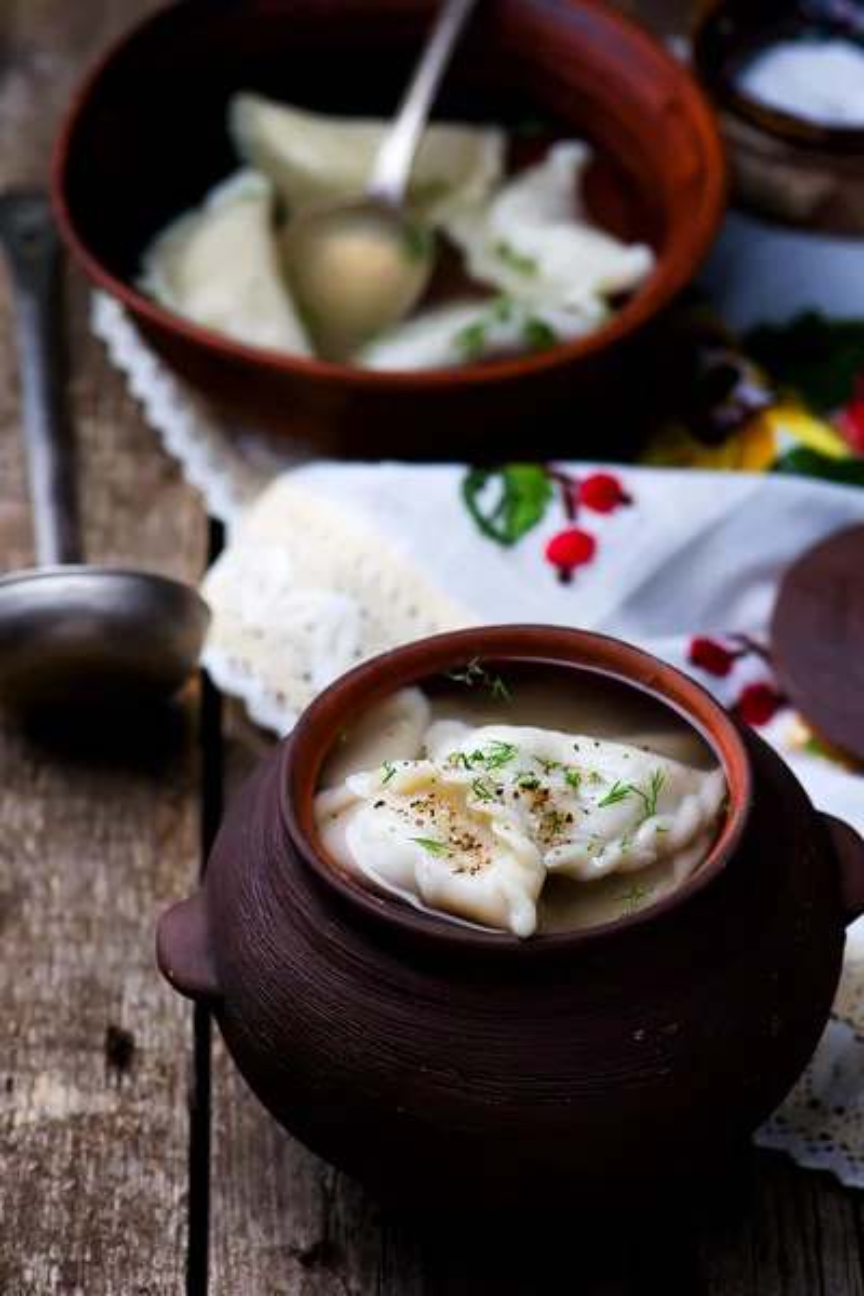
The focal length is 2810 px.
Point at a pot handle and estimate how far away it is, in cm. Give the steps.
Position in the image: (189, 949)
Endpoints: (180, 903), (197, 999)
Size in the image = √((197 − 180)² + (999 − 903)²) = 97 px
Actual size ≈ 2.3 cm
Distance from the camera = focal length × actual size / size in the image = 2810 × 2.3 / 97 = 66.6 cm
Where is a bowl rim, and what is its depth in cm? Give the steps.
Position in the image: (500, 651)
Endpoints: (279, 785), (746, 750)
Size in the image = √((746 − 279)² + (785 − 750)²) = 468 px
Actual size ≈ 11.0 cm
Distance from the camera = focal length × actual size / size in the image = 2810 × 11.0 / 468 = 66.0 cm
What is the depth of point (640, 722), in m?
0.669
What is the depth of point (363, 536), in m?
0.823
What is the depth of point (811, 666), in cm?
79.7
